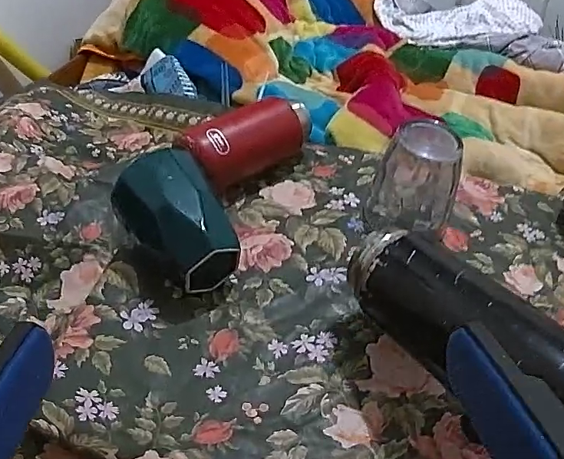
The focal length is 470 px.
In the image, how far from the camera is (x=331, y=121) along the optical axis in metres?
0.66

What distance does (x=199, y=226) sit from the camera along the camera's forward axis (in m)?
0.30

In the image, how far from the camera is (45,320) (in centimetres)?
35.6

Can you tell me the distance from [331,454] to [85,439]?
14.4 centimetres

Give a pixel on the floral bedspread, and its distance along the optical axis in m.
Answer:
[173, 390], 0.274 m

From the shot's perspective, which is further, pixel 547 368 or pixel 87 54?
pixel 87 54

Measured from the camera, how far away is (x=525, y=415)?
0.08 metres

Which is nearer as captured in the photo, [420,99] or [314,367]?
[314,367]

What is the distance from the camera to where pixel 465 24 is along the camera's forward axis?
3.203ft

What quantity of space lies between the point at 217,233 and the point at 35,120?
1.406 feet

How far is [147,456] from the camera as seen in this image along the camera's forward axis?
24.2cm

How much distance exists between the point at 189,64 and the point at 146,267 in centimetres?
44.9

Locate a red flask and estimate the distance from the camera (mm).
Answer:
(242, 140), 385 mm

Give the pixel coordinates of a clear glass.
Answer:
(415, 179)

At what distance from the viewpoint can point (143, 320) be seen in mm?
309

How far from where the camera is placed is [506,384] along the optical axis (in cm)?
8.8

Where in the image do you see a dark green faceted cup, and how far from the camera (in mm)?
(177, 221), 301 mm

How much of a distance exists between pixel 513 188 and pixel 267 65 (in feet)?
1.49

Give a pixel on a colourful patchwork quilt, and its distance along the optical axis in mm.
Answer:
[327, 37], 926 mm

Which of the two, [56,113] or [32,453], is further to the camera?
[56,113]

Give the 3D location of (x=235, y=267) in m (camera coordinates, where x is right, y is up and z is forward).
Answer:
(-0.032, -0.026, 0.325)

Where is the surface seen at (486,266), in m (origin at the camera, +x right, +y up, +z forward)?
(0.170, -0.033, 0.365)
